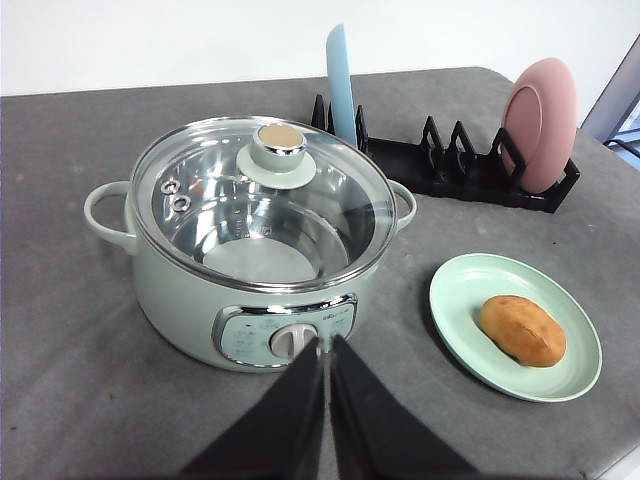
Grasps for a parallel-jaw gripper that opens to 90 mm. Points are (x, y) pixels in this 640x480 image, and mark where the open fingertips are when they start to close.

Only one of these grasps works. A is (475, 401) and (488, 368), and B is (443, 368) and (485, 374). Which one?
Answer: A

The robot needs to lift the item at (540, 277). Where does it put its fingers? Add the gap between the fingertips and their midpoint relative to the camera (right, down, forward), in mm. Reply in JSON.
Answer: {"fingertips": [[569, 372], [600, 391]], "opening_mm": 36, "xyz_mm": [280, 158, 506]}

